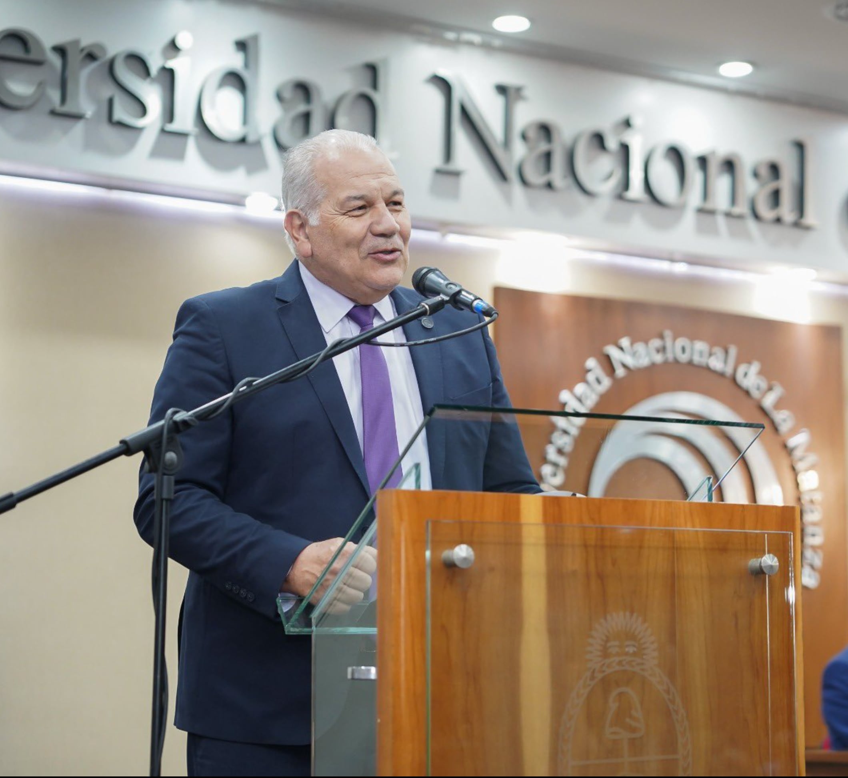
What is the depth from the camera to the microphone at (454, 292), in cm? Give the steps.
Edges: (411, 280), (497, 313)
Physical size across the view: about 10.8 cm
Size in the image = sqrt((497 - 411)^2 + (313 - 280)^2) = 92 px
Focal length: about 2280 px
Depth = focal length * physical size / size in the image = 2280 * 10.8 / 92 = 267.7 cm
